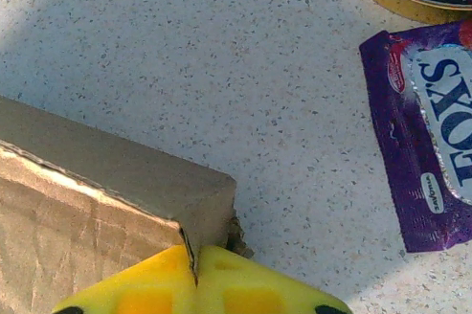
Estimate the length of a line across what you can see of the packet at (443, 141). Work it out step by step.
Physical size: about 13.0 cm
Edges: (427, 27), (458, 242)
Size in pixels = sqrt((458 - 427)^2 + (242 - 27)^2) = 217 px
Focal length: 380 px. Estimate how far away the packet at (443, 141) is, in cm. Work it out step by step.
Depth = focal length * physical size / size in pixels = 380 * 13.0 / 217 = 22.8 cm
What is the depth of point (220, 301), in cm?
6.7
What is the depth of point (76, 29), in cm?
33.3
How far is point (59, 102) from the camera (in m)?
0.318
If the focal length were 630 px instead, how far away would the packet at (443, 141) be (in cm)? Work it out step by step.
Depth = focal length * physical size / size in pixels = 630 * 13.0 / 217 = 37.7 cm
